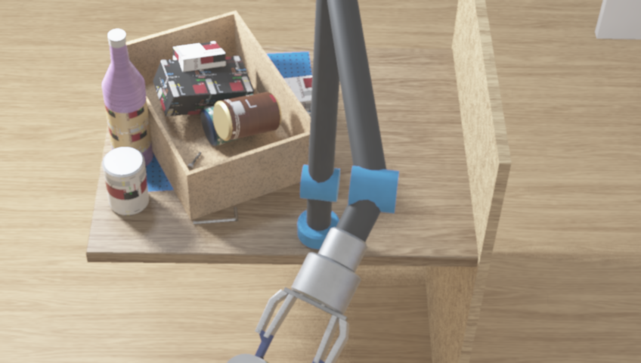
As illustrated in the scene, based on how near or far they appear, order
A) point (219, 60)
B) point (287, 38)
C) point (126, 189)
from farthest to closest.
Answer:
point (287, 38) → point (219, 60) → point (126, 189)

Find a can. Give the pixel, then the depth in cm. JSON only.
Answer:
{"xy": [246, 116], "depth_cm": 211.3}

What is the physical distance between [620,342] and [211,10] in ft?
5.333

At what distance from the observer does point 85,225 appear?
2.991 m

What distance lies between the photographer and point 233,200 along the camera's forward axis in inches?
83.63

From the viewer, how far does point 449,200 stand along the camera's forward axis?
215.7cm

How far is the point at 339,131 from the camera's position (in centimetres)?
227.2

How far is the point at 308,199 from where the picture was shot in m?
2.005

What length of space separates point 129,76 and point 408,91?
1.986ft

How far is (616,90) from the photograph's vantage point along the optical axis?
339.4cm

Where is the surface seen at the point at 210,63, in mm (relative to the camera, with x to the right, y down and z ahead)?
(-212, -228, 2228)

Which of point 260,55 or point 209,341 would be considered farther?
point 209,341

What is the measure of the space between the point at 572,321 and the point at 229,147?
3.509 ft

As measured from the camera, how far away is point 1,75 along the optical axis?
11.062 feet

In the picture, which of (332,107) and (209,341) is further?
(209,341)

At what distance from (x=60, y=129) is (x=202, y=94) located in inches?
44.99

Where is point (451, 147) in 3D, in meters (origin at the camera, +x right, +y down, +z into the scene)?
(0.256, -0.066, 2.250)

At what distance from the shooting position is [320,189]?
1.965m
